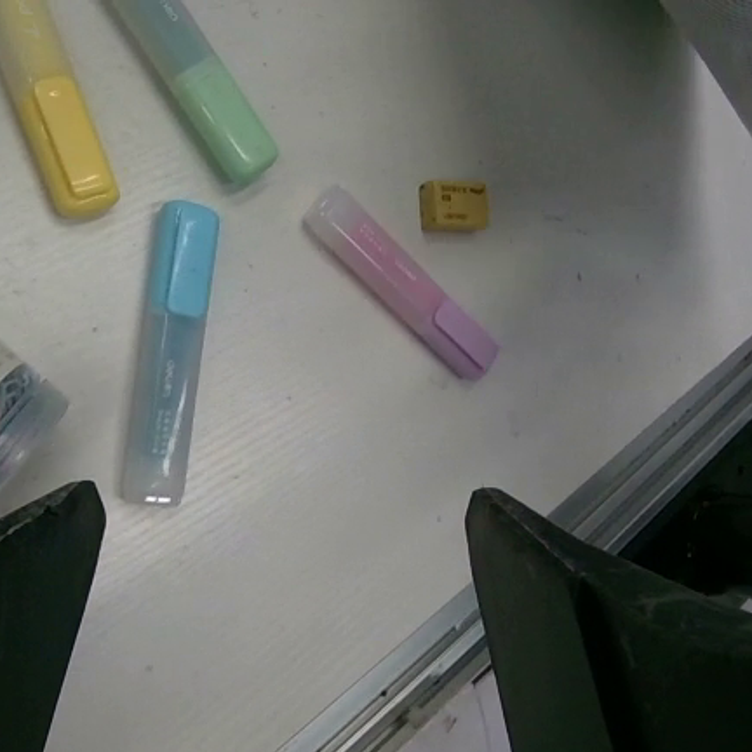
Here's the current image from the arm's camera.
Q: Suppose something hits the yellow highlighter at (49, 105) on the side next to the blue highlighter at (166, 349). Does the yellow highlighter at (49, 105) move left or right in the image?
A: Left.
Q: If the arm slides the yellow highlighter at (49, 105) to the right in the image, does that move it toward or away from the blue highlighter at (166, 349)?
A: Toward.
